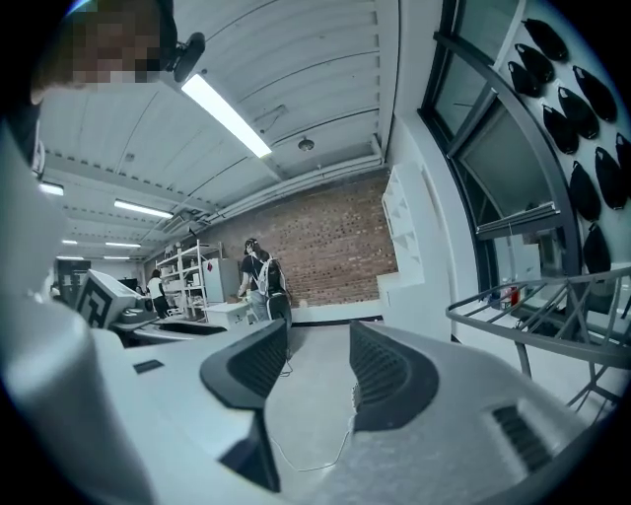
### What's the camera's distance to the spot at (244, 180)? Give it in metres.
2.60 m

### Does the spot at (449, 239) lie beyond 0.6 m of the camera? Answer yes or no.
yes

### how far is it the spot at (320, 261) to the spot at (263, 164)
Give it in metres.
1.85 m

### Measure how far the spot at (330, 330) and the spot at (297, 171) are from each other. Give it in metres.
2.94 m

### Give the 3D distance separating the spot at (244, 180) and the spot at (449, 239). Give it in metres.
3.26 m

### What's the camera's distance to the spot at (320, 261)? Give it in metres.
2.61 m

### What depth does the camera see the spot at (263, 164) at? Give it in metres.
2.02 m

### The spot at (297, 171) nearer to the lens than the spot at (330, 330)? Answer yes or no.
no

